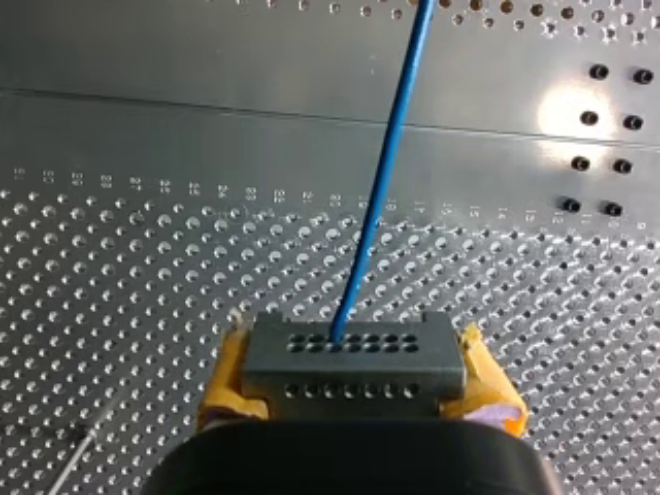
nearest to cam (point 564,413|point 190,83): point 190,83
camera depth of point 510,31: 0.41 m
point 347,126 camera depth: 0.43 m
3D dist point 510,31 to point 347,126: 0.12 m
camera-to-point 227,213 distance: 0.44 m
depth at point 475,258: 0.45 m
